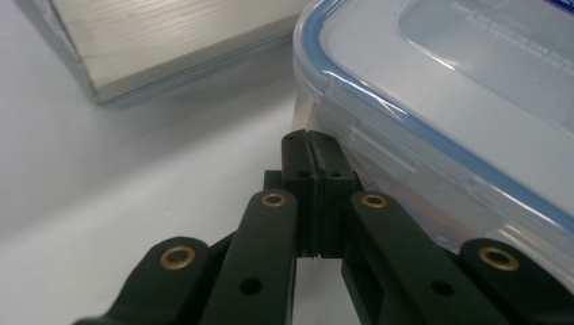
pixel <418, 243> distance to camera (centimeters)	6.2
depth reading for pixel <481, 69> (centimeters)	17.9
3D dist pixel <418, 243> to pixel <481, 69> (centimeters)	16.5
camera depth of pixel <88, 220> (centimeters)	11.7
